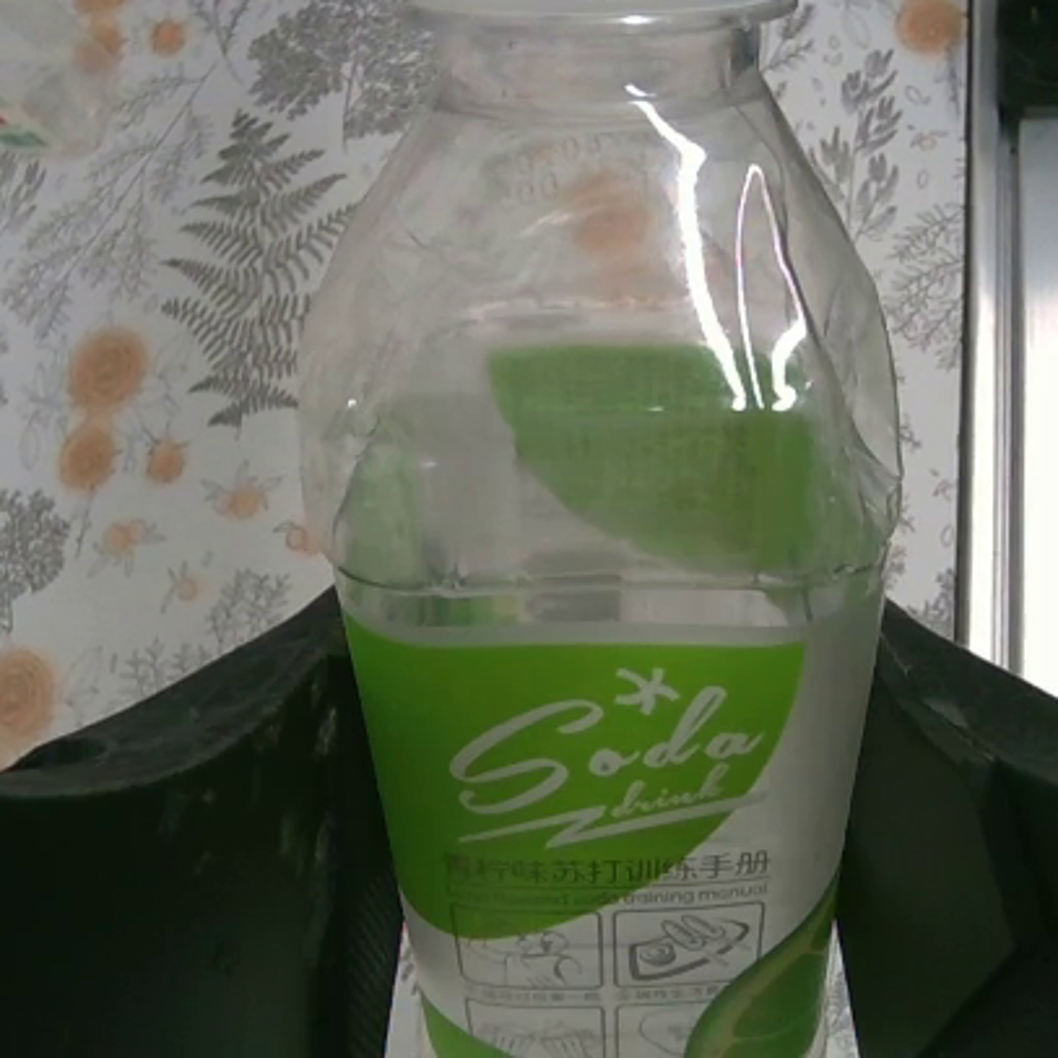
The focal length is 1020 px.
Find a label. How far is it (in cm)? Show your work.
Pixel: (619, 812)
Opposite edges: (394, 843), (844, 830)
Size in the image = sqrt((844 - 394)^2 + (843 - 830)^2) = 450 px
Real size ≈ 4.5 cm
Distance from the camera = focal length * real size / size in the image = 1020 * 4.5 / 450 = 10.2 cm
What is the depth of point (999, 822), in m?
0.068
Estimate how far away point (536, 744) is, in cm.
9.0
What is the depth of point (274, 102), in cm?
48.4
